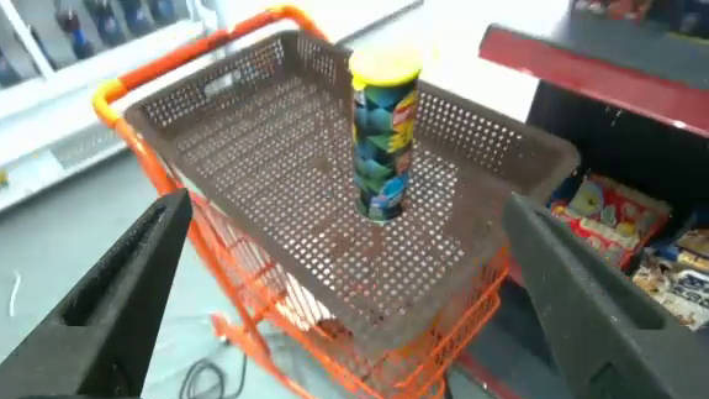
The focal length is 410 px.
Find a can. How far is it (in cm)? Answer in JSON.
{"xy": [384, 67], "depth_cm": 38.1}
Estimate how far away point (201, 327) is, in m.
1.169
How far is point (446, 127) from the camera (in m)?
0.574
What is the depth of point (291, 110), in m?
0.667
